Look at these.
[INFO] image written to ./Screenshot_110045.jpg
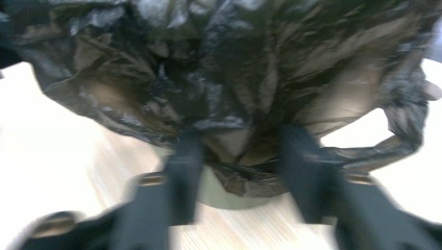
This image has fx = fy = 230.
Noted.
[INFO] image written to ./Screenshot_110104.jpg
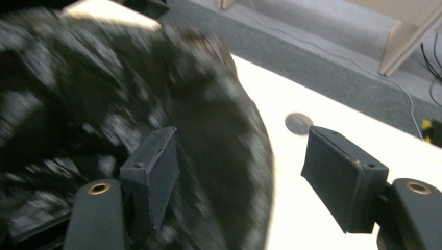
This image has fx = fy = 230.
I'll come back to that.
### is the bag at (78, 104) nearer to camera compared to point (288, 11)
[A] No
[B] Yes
B

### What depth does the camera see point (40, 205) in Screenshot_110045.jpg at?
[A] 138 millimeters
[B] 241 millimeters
B

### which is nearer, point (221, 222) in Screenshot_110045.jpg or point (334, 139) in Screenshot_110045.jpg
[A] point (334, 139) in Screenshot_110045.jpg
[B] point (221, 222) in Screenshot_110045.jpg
B

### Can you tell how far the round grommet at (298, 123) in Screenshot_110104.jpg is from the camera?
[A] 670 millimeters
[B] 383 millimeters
B

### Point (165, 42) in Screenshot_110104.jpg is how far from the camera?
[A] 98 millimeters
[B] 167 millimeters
B

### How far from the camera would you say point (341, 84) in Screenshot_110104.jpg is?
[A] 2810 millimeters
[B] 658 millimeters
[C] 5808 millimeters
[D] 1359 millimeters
D

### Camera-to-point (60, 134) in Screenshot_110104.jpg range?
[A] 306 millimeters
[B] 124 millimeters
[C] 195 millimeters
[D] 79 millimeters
C

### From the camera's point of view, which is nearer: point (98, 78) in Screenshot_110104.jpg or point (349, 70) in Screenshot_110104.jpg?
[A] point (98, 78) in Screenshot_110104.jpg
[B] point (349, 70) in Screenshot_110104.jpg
A

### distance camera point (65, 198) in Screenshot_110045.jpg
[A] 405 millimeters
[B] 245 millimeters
B

